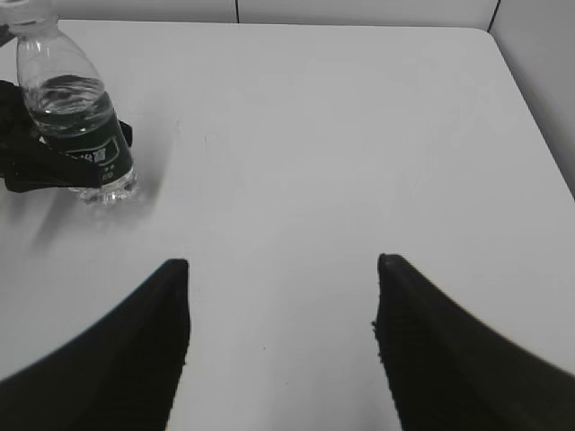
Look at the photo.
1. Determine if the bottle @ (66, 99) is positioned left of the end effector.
yes
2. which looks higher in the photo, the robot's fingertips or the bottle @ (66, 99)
In the photo, the bottle @ (66, 99) appears higher than the robot's fingertips.
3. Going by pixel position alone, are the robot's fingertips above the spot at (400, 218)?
No.
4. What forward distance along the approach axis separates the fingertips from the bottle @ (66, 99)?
Something like 24.2 centimeters.
